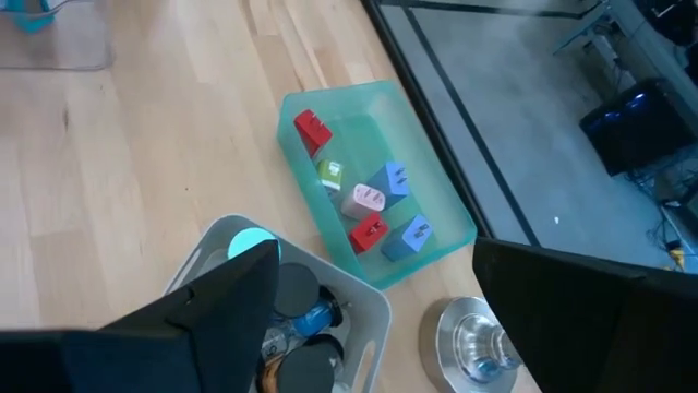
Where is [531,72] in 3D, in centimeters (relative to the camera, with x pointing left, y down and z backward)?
(-134.0, -89.2, -257.6)

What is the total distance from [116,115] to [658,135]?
2886 mm

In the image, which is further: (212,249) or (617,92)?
(617,92)

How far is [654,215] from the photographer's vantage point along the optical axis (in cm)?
247.9

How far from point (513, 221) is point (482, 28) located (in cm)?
149.7

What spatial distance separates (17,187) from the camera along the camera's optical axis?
0.335 meters

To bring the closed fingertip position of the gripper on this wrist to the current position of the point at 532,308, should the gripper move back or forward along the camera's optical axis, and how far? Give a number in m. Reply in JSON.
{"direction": "back", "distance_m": 0.030}

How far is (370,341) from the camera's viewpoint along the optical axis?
0.360 m

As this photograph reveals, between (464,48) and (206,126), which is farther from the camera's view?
(464,48)

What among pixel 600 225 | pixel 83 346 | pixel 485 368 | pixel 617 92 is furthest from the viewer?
pixel 617 92

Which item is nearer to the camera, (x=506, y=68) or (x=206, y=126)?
(x=206, y=126)

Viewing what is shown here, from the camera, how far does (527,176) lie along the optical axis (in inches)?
81.60

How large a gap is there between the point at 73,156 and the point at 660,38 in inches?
126.93

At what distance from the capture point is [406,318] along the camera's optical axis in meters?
0.447

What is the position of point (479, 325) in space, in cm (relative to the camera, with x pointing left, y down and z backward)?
(-15.7, 15.7, -42.4)

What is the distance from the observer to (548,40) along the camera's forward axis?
288.3cm

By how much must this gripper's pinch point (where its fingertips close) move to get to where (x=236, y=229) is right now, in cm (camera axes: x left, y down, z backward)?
(12.0, 1.6, -23.7)

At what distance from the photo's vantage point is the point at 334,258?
427 millimetres

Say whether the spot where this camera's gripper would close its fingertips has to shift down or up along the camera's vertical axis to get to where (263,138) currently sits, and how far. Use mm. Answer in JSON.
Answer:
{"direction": "up", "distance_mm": 93}

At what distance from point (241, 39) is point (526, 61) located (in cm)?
265.5

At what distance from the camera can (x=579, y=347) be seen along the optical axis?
6.6cm

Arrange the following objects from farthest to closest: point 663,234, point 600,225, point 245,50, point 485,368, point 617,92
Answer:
point 617,92 > point 663,234 > point 600,225 > point 245,50 > point 485,368

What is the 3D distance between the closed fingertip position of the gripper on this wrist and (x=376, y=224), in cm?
30.5

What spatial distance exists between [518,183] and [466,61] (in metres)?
0.869

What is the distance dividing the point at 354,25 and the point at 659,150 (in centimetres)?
252.2

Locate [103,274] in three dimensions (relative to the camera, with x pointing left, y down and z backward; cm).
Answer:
(23.4, 7.6, -33.5)

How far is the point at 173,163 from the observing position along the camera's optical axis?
1.331 feet
